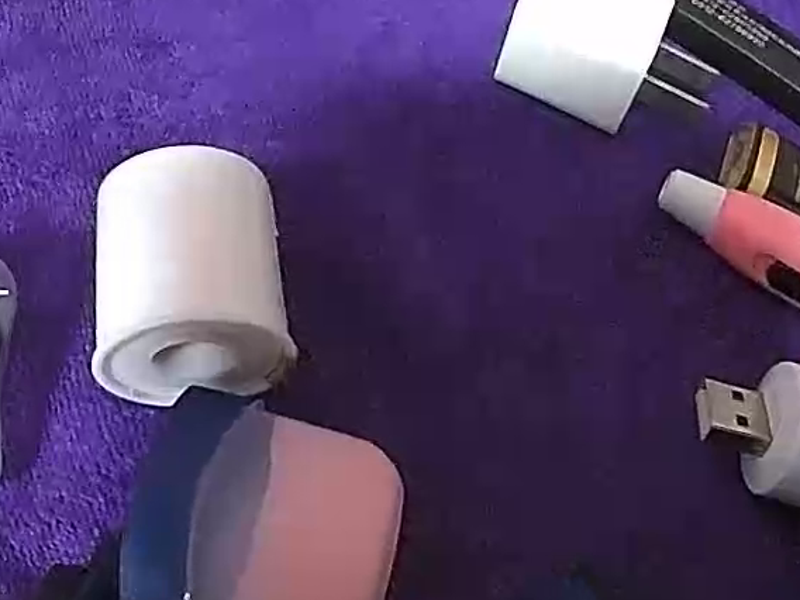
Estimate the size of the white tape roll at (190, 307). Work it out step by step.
Actual span ≈ 3.6 cm
Edge pixels: (166, 148), (197, 384)
Span in pixels = √((197 − 166)² + (384 − 148)²) = 238 px
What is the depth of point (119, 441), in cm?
13.3
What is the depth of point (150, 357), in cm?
12.0
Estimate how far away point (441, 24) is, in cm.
18.0
